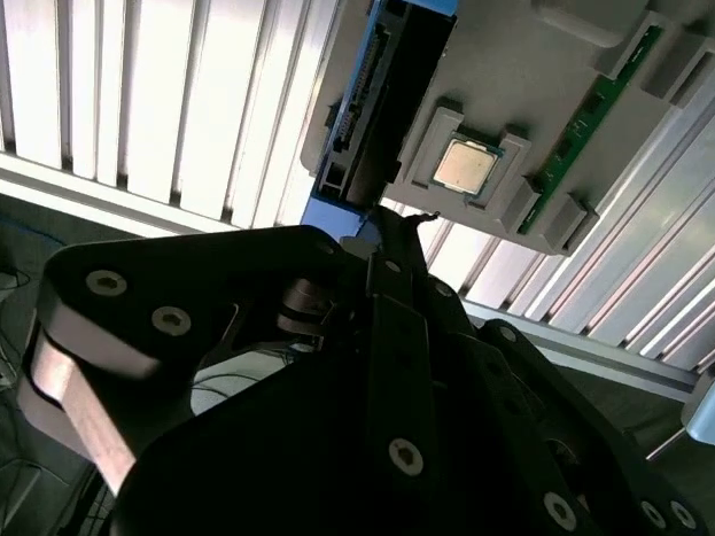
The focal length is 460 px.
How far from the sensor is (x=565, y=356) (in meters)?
0.407

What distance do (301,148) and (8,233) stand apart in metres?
1.413

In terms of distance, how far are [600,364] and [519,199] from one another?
20.6 cm

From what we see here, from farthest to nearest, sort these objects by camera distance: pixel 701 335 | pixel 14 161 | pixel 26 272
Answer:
1. pixel 26 272
2. pixel 701 335
3. pixel 14 161

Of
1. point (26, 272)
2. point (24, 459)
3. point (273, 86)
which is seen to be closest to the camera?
point (273, 86)

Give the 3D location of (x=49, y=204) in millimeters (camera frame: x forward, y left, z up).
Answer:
(344, 237, 49)

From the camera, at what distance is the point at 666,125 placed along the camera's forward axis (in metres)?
0.290

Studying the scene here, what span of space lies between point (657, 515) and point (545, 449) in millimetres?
25

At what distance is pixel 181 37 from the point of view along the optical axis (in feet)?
0.899

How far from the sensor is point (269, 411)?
7.0cm

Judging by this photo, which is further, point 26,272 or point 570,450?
point 26,272

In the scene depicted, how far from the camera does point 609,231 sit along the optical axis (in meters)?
0.336

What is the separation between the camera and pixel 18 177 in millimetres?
336

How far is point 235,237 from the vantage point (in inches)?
3.94

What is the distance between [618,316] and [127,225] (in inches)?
15.99

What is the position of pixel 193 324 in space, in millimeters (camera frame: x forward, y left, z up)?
(75, 27, -9)

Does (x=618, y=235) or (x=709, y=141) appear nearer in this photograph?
(x=709, y=141)

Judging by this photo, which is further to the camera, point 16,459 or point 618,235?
point 16,459

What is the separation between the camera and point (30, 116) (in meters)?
0.306

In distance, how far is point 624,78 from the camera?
0.249m

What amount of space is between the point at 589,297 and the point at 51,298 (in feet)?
1.262

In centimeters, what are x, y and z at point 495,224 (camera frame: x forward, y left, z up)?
(32.9, -10.0, 3.2)

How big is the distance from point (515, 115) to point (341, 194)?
17.6cm
